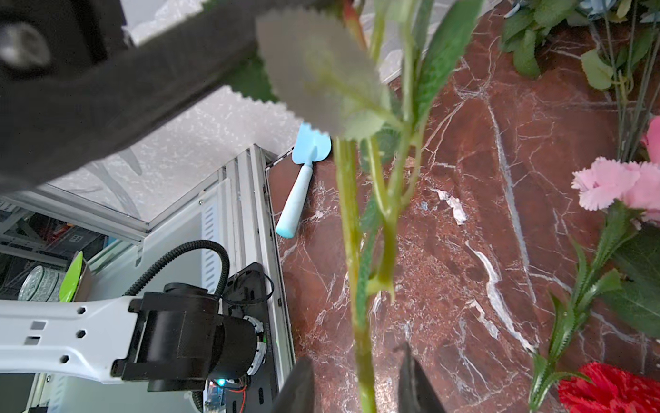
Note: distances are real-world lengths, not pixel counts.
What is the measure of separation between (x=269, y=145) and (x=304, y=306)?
307 mm

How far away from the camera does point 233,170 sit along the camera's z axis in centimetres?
59.2

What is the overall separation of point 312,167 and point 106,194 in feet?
1.301

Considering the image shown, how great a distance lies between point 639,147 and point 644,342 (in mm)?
147

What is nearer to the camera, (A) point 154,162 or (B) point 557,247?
(B) point 557,247

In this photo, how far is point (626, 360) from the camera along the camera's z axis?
228mm

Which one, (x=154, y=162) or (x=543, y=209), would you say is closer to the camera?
(x=543, y=209)

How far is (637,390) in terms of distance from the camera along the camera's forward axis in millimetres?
190

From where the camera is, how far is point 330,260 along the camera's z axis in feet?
1.328

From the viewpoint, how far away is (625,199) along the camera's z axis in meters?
0.210

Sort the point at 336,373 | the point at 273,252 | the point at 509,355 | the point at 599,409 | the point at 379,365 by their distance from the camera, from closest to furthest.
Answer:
the point at 599,409 < the point at 509,355 < the point at 379,365 < the point at 336,373 < the point at 273,252

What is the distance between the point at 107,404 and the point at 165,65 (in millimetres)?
642

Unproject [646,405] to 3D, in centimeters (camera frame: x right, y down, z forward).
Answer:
(18.7, 10.9, 18.2)

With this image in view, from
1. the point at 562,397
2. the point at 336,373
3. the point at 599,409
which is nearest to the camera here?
the point at 599,409

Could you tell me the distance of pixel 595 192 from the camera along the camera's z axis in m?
0.222

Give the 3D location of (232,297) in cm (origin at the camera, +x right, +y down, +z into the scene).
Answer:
(-12.8, 11.2, 45.0)

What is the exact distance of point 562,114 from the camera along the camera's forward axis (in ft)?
1.018

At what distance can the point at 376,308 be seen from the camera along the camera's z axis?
0.348 m

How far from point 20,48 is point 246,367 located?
385 millimetres

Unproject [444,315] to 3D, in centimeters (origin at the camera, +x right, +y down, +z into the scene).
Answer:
(11.1, 9.7, 30.8)

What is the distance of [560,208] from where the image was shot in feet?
0.929

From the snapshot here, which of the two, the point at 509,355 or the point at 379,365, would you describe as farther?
the point at 379,365

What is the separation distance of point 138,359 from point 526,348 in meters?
0.330
